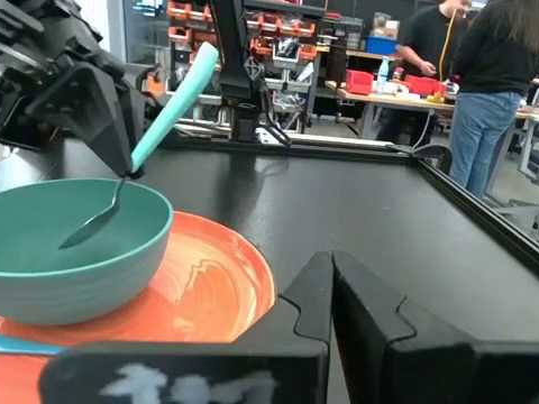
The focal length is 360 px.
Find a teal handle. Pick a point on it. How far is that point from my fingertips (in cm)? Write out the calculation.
Where the fingertips would meet: pixel (329, 263), depth ≈ 10.9 cm
Teal handle: pixel (180, 97), depth ≈ 27.0 cm
Ahead = object depth − fingertip depth = 27.0 − 10.9 = 16.1 cm
Right of the fingertips ≈ -9.6 cm
Down from the fingertips ≈ -9.7 cm
Straight-line distance = √(ahead² + right² + down²) = √(16.1² + (-9.6)² + (-9.7)²) = 21.1 cm
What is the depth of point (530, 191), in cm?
277.6
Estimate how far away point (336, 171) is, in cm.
66.3
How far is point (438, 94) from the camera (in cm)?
219.3
